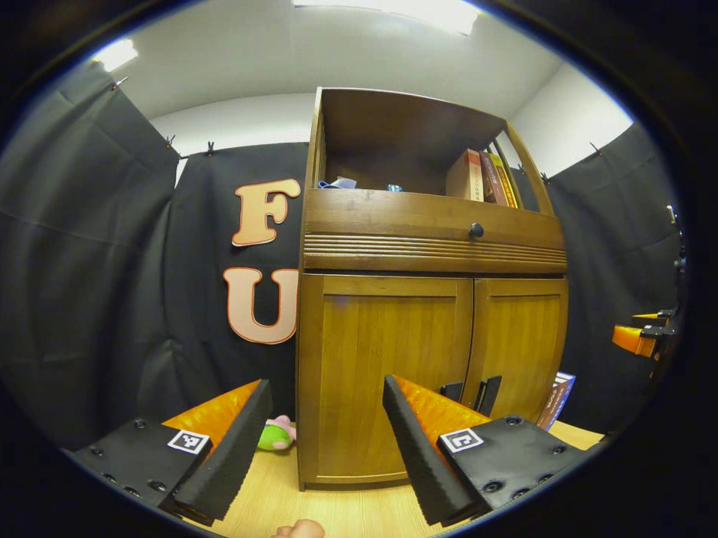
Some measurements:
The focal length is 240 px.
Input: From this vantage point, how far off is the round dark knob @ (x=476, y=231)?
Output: 36.8 cm
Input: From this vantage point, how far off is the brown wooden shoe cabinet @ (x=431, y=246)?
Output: 37.2 cm
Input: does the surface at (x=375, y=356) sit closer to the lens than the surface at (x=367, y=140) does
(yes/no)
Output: Yes
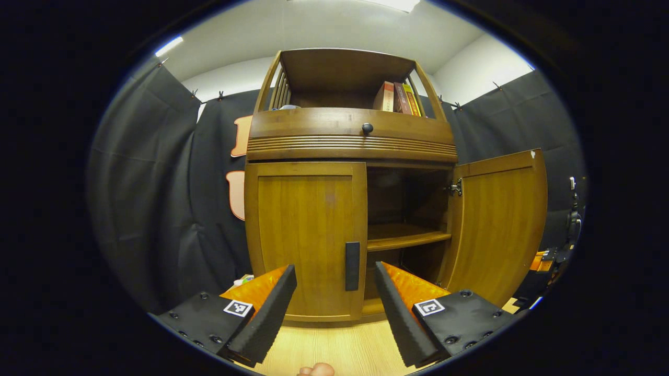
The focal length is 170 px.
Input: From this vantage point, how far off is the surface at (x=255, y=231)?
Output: 34.1 cm
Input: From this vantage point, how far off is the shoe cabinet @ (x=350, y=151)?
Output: 36.3 cm
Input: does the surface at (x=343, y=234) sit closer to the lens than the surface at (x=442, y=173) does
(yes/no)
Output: Yes
